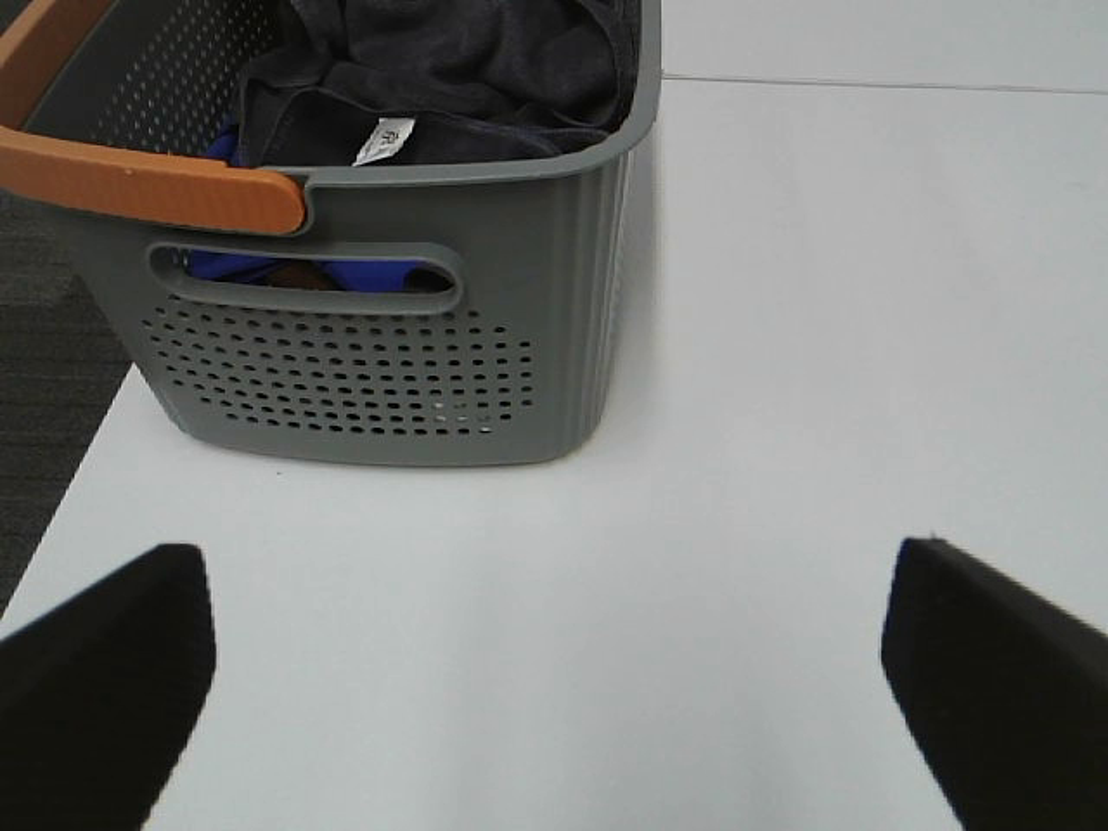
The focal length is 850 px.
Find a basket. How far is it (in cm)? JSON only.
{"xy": [482, 371], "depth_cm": 37.8}
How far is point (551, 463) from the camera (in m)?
0.446
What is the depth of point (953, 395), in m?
0.473
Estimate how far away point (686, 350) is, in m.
0.497
